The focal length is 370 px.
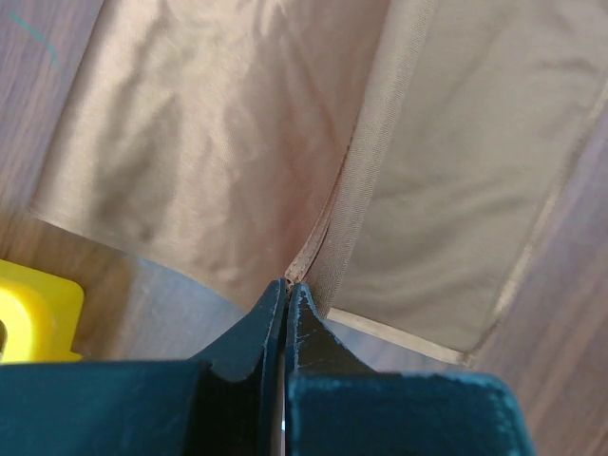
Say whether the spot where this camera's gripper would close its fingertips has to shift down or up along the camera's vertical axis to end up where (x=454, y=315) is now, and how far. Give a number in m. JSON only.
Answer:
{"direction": "down", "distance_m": 0.024}

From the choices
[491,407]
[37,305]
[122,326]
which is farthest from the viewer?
[122,326]

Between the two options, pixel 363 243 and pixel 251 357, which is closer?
pixel 251 357

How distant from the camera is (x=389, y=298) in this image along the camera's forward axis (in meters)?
0.210

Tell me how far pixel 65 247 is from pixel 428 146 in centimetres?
20.8

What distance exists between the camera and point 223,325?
210mm

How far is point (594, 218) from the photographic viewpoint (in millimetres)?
208

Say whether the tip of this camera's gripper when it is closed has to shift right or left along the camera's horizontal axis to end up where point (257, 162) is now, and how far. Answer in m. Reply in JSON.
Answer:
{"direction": "left", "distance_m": 0.019}

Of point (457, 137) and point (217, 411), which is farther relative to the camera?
point (457, 137)

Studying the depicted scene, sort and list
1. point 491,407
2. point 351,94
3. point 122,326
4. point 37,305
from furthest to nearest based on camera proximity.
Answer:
point 122,326 → point 351,94 → point 37,305 → point 491,407

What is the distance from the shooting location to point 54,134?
0.641 feet

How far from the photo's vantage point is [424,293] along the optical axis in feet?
0.690

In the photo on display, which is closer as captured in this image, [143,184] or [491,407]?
[491,407]

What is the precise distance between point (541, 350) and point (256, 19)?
9.55 inches

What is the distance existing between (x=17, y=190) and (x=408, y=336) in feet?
0.762

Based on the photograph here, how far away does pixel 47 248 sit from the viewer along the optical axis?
20.3 centimetres

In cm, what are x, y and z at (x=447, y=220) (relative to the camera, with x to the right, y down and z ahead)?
(7.7, -0.6, 20.6)

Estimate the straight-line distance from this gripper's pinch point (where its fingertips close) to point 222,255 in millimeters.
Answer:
65

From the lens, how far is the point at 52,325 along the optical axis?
0.156m

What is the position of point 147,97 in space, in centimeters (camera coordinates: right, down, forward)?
(-8.3, -6.8, 18.8)

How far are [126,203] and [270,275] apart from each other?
8.5 centimetres

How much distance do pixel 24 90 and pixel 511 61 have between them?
26.0 centimetres

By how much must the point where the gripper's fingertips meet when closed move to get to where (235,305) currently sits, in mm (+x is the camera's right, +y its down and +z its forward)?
(-34, 17, 60)

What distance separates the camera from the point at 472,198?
0.205m

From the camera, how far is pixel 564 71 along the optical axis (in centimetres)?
19.8

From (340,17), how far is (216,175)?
4.04 inches

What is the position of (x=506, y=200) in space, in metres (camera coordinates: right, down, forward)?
(0.110, -0.017, 0.205)
